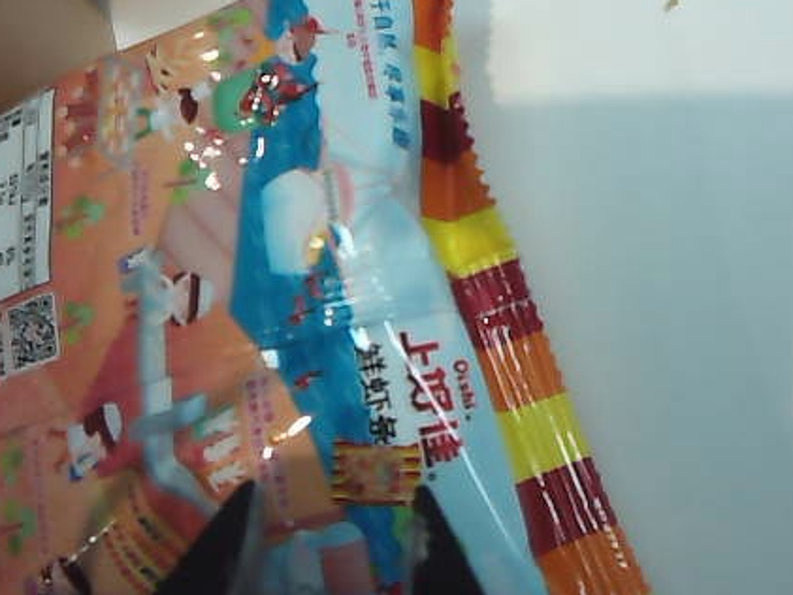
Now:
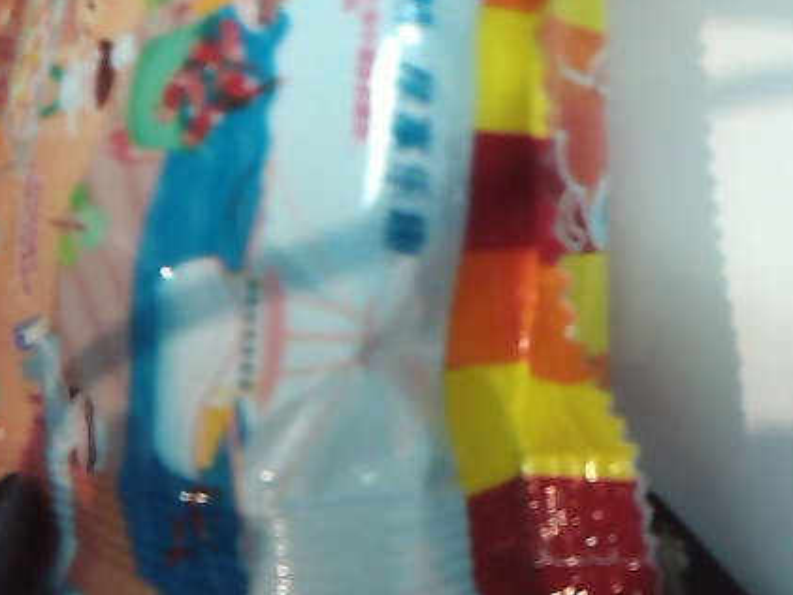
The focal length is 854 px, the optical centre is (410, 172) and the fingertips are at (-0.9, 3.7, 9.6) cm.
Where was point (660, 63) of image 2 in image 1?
[472, 103]
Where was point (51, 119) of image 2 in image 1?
[146, 136]
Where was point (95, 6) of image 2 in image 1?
[168, 72]
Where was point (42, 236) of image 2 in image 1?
[153, 196]
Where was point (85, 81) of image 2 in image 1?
[173, 111]
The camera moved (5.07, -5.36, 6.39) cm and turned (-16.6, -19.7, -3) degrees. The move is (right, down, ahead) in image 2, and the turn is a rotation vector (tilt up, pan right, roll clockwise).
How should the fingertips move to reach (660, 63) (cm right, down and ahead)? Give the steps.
Same point in image 1: (472, 103)
Lens distortion: small
With the camera's turn undone = (472, 103) rotated by (16.6, 19.7, 3) degrees = (818, -169)
Shift in y = -169 − 63 = -232 px
Pixels from centre = -169 − 172 = -341 px
Depth = (focal length × move down − pixels from centre × move ahead) / shift = (854 × (-5.36) − (-341) × 6.39) / (-232) = (-4577.44 − (-2178.99)) / (-232) = -2398.45 / (-232) = 10.3 cm
Right of the camera = (x − centre x) × depth / focal length = (660 − 410) × 10.3 / 854 = 3.0 cm
Down from the camera = (y − centre y) × depth / focal length = (63 − 172) × 10.3 / 854 = -1.3 cm
From the fingertips = (right, down, depth) − fingertips = (3.0, -1.3, 10.3) − (-0.9, 3.7, 9.6) = (3.9, -5.0, 0.7) cm
Is that point where the fingertips would close? no
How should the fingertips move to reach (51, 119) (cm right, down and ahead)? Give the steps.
Same point in image 1: (146, 136)
Lens distortion: small
With the camera's turn undone = (146, 136) rotated by (16.6, 19.7, 3) degrees = (452, -124)
Shift in x = 452 − 51 = 401 px
Pixels from centre = 452 − 410 = 42 px
Depth = (focal length × move right − pixels from centre × move ahead) / shift = (854 × 5.07 − 42 × 6.39) / 401 = (4329.78 − 268.38) / 401 = 4061.4 / 401 = 10.1 cm
Right of the camera = (x − centre x) × depth / focal length = (51 − 410) × 10.1 / 854 = -4.2 cm
Down from the camera = (y − centre y) × depth / focal length = (119 − 172) × 10.1 / 854 = -0.6 cm
From the fingertips = (right, down, depth) − fingertips = (-4.2, -0.6, 10.1) − (-0.9, 3.7, 9.6) = (-3.3, -4.3, 0.5) cm
Is that point where the fingertips would close? no
